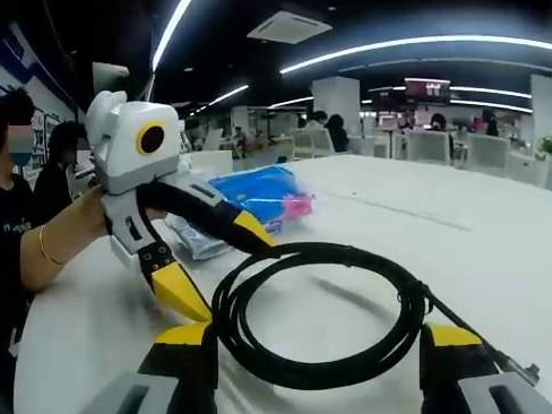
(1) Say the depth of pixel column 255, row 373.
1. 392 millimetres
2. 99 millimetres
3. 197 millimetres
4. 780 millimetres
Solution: 2
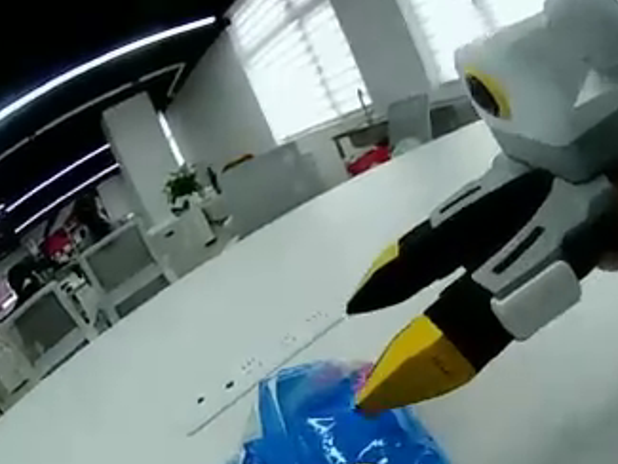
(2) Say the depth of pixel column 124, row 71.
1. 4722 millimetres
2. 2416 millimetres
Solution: 1
